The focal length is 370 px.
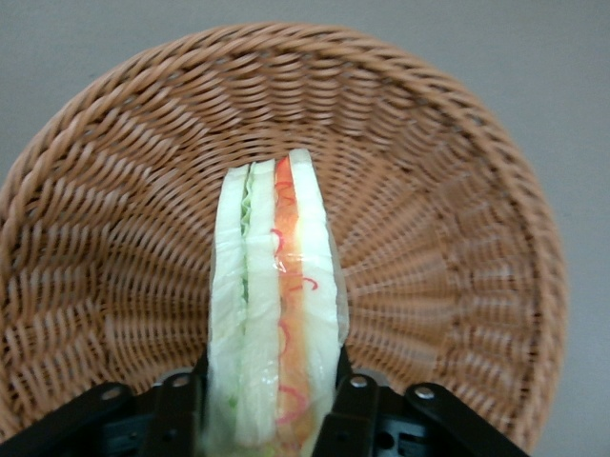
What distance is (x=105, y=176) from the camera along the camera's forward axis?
0.194m

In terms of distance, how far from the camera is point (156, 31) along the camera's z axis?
0.224 m

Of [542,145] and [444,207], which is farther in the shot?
[542,145]

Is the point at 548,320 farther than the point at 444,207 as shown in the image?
No

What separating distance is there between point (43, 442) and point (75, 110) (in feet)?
0.460

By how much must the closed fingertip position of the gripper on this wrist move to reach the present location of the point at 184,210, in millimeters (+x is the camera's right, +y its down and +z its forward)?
(-60, -66, 53)

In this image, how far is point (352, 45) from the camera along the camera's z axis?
17.8 centimetres

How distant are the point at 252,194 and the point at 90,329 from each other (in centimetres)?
13.6

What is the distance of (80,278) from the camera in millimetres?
205

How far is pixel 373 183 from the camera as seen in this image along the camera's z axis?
22.3 centimetres

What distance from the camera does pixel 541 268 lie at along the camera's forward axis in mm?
191

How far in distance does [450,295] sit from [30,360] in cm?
23.5

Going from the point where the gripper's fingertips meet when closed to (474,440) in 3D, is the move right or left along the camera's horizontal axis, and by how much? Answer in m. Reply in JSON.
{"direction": "right", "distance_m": 0.053}

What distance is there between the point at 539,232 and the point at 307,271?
131mm

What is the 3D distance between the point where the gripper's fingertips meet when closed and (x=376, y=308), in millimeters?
85

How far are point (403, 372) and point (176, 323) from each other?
142 millimetres

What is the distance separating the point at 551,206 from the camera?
25.4 centimetres

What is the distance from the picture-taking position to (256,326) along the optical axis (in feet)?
0.420

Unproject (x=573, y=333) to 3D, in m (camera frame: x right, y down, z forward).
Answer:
(0.188, 0.071, 0.259)

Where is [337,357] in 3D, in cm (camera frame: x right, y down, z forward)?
(1.1, 4.4, 13.2)

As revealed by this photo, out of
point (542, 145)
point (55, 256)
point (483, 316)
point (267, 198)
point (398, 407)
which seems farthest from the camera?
point (542, 145)

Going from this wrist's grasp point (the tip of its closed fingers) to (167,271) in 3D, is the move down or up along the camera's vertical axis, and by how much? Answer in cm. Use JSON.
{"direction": "up", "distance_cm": 3.0}

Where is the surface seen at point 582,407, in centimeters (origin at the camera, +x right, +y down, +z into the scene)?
(19.6, 12.3, 26.2)

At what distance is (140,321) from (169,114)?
0.119m

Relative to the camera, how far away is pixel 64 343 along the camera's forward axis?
0.199 m

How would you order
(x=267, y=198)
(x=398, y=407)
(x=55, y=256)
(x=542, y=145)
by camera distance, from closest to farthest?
(x=398, y=407) < (x=267, y=198) < (x=55, y=256) < (x=542, y=145)

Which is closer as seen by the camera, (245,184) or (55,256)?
(245,184)
